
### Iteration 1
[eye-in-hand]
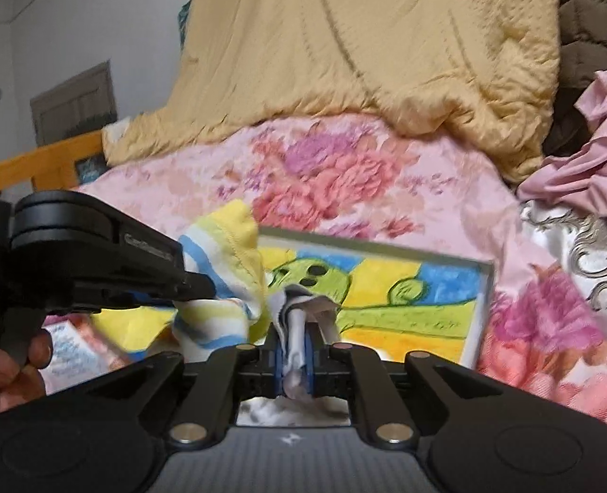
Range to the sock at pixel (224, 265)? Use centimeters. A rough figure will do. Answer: Maybe 23 cm.
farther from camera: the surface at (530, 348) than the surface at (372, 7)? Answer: No
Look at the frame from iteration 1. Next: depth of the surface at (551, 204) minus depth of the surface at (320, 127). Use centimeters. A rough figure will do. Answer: Just about -31 cm.

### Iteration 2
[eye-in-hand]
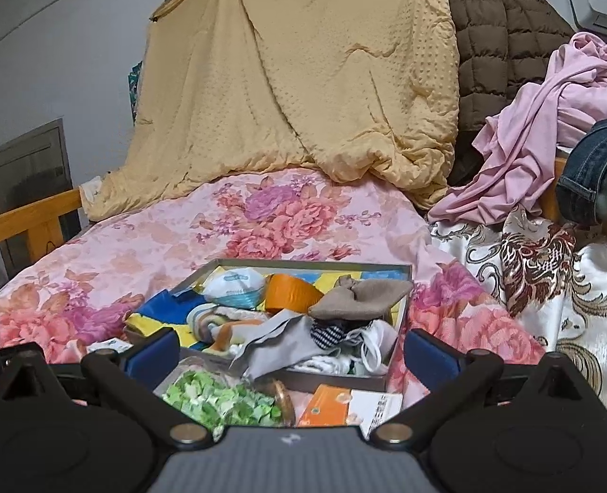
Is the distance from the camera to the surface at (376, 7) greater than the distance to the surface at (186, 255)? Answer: Yes
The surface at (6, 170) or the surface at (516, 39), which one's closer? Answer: The closer one is the surface at (516, 39).
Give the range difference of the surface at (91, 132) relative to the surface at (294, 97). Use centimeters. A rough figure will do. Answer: Looks like 42 cm.
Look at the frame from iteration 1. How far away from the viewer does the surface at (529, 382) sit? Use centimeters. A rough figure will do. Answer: The depth is 20 cm.
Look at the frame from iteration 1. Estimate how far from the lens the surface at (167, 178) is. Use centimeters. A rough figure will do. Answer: Its depth is about 64 cm.
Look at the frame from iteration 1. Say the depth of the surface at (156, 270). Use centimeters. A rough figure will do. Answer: Estimated at 15 cm.
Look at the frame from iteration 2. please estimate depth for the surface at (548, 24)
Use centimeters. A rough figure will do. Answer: Roughly 65 cm.
